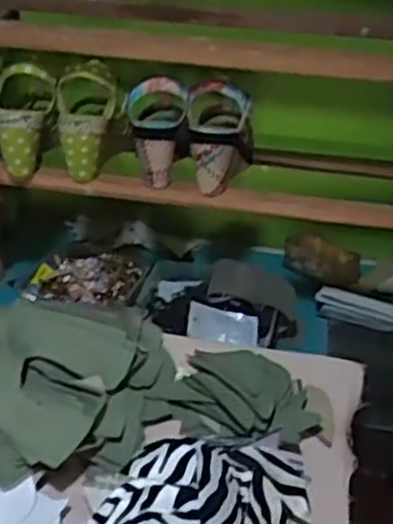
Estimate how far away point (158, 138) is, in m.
0.921
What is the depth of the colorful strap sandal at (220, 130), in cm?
99.4
